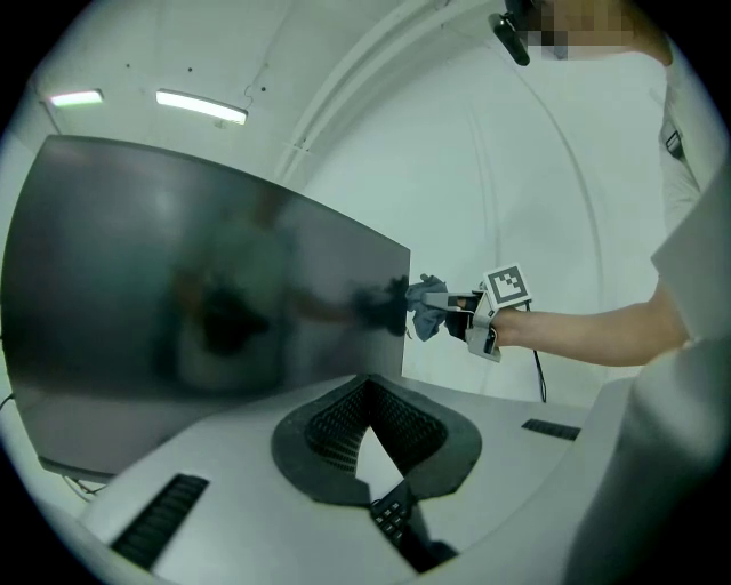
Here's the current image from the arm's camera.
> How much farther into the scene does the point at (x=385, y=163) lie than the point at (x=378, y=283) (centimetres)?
66.5cm
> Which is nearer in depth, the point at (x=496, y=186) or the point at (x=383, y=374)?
the point at (x=383, y=374)
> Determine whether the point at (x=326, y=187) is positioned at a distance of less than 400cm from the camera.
yep
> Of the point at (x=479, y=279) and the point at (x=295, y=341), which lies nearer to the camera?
the point at (x=295, y=341)
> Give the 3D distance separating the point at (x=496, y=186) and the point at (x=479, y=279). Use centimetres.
32.3cm
